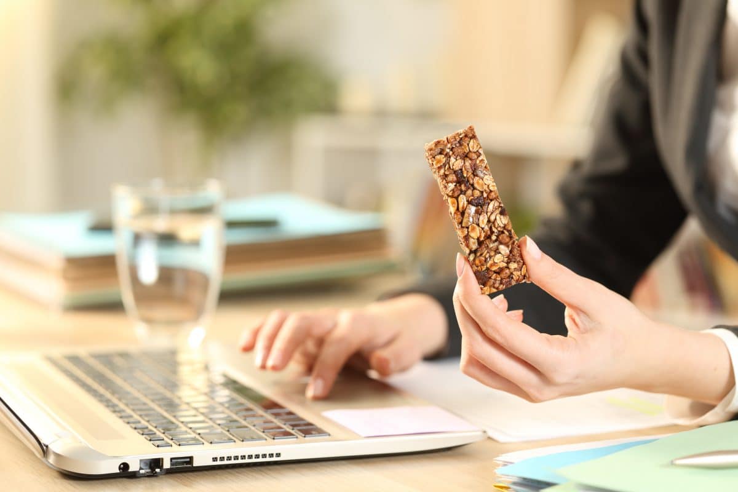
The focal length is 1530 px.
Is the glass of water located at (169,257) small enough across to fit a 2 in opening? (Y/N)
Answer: N
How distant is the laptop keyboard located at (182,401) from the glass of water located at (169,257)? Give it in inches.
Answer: 10.6 in
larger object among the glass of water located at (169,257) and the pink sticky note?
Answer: the glass of water
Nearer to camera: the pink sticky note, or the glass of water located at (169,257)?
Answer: the pink sticky note
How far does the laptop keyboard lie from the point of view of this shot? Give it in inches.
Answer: 38.4 in
